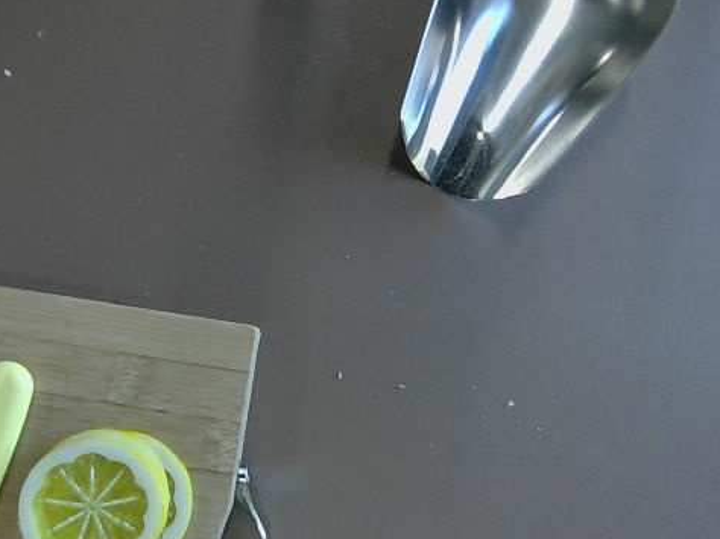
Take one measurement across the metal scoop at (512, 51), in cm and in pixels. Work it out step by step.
Actual size ≈ 9.4 cm
Edges: (427, 24), (621, 86)
Size in pixels = √((621 − 427)² + (86 − 24)²) = 204 px
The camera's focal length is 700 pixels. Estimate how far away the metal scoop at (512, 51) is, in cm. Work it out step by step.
Depth = focal length × actual size ÷ size in pixels = 700 × 9.4 ÷ 204 = 32.3 cm
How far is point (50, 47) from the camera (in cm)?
32.4
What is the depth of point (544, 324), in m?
0.331
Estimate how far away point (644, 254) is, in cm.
33.5
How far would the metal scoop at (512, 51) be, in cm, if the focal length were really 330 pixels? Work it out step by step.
Depth = focal length × actual size ÷ size in pixels = 330 × 9.4 ÷ 204 = 15.2 cm
